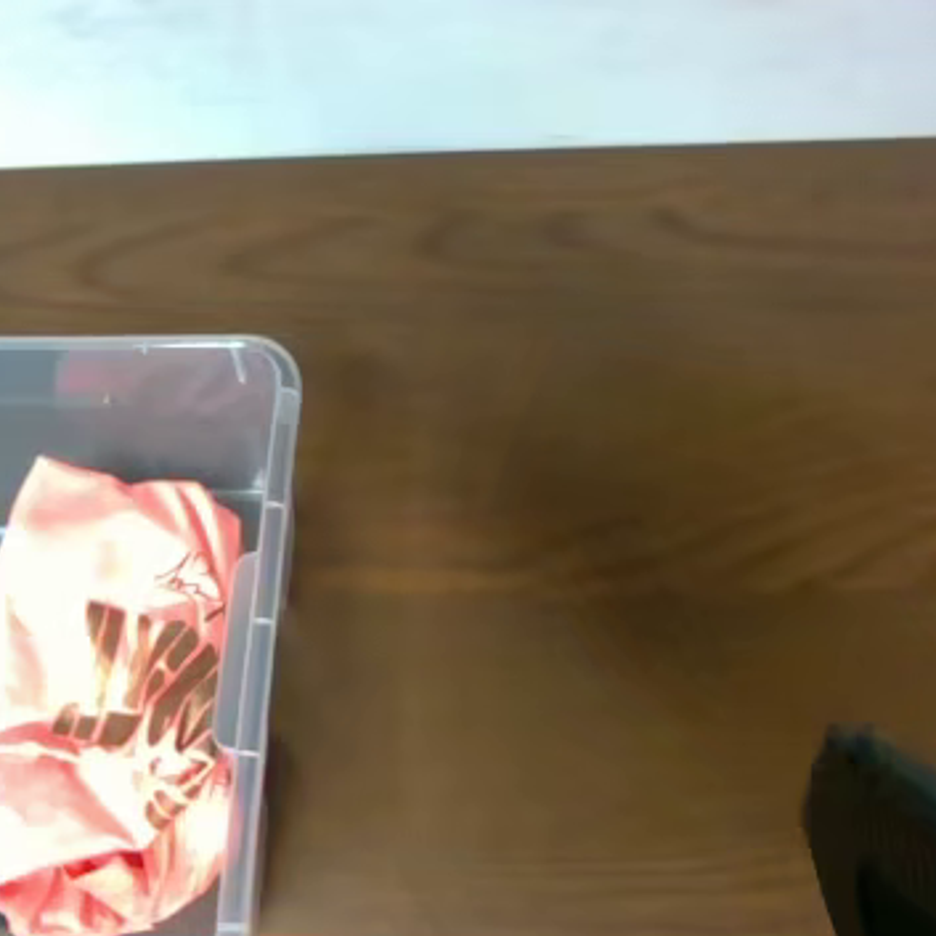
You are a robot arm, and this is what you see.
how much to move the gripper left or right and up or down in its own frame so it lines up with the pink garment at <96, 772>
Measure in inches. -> Left by 4.9 in, down by 8.0 in
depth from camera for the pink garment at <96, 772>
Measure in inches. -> 14.8 in
